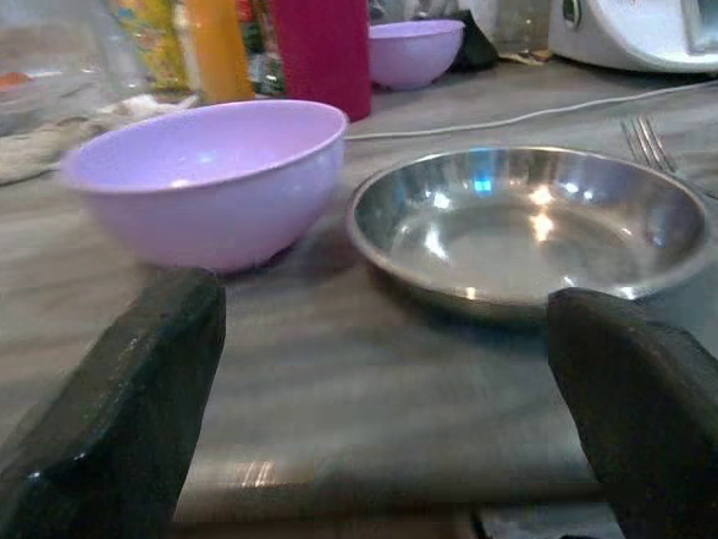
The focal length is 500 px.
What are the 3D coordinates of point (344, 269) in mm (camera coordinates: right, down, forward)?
(-7, 0, 253)

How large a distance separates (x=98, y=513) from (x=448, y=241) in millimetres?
215

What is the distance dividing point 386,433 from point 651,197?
17.6 cm

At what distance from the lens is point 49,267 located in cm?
28.8

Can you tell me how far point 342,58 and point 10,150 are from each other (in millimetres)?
316

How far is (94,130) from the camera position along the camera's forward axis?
478 millimetres

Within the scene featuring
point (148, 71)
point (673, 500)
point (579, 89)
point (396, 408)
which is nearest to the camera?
point (673, 500)

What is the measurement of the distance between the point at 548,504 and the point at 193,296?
0.124 m

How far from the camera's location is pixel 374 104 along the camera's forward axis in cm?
54.0

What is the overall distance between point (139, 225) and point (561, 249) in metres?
0.192

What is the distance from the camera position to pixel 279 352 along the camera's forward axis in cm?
20.5

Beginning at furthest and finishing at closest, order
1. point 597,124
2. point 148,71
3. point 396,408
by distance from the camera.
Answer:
point 148,71 > point 597,124 > point 396,408

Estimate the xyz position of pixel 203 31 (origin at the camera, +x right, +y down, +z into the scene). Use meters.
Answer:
(-0.157, -0.240, 0.500)

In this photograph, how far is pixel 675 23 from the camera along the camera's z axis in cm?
47.9

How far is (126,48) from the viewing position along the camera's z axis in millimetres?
682

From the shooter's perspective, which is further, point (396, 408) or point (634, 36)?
point (634, 36)

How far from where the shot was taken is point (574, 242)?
24.5 centimetres

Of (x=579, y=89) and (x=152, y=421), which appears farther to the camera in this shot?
(x=579, y=89)

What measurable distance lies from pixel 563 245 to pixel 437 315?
8.1 cm

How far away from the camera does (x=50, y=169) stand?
44.6 centimetres

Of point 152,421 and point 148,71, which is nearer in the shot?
point 152,421

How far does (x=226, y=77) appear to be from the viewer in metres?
0.522

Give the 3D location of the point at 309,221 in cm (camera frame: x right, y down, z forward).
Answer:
(-2.4, -2.3, 24.3)
